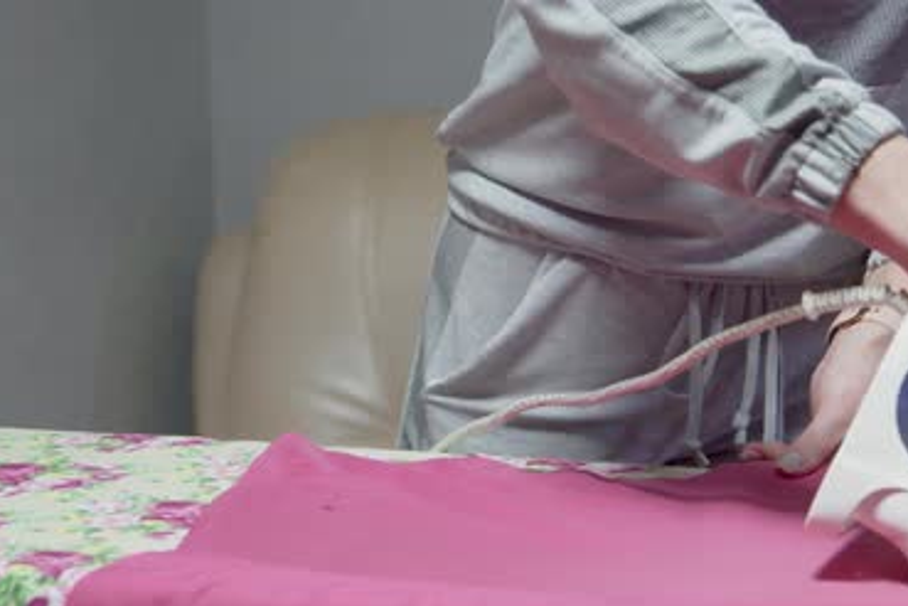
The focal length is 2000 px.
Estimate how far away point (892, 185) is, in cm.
109.3
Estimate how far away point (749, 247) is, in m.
1.331
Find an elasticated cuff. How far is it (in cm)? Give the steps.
Location: (840, 153)
Endpoints: (796, 200), (882, 107)
Span in pixels = sqrt((882 - 796)**2 + (200 - 107)**2) = 127 px
Actual span ~ 6.9 cm
Distance = focal length * actual span / span in pixels = 2000 * 6.9 / 127 = 108.7 cm
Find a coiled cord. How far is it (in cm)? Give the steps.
Location: (687, 358)
Endpoints: (436, 447), (894, 289)
Span in pixels = sqrt((894 - 436)**2 + (447 - 289)**2) = 484 px
Actual span ~ 27.9 cm
Distance = focal length * actual span / span in pixels = 2000 * 27.9 / 484 = 115.3 cm
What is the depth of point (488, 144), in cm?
137.3
